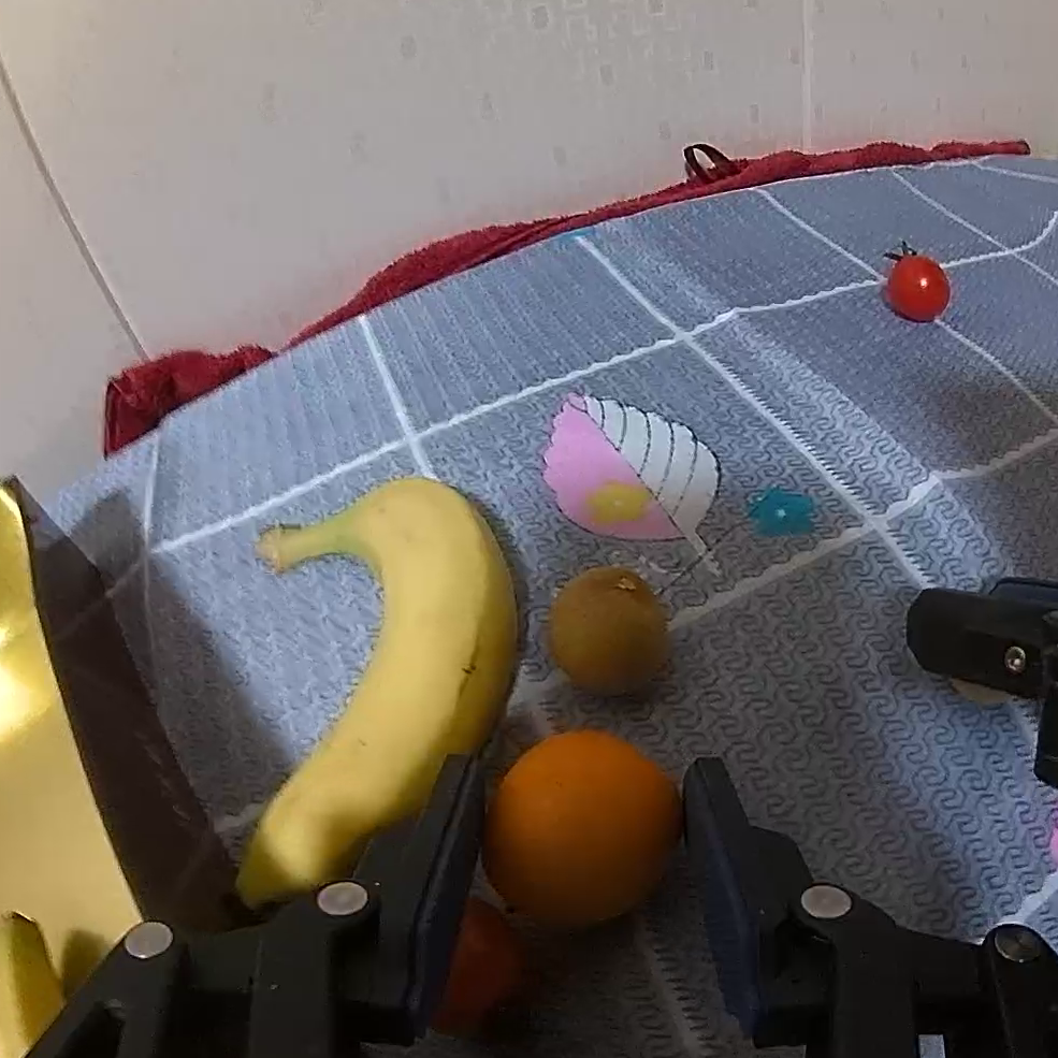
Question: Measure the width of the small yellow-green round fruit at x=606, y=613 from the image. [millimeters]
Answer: ~26 mm

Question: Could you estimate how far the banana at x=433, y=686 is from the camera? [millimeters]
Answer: ~132 mm

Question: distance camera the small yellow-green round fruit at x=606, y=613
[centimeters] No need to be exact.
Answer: ~14 cm

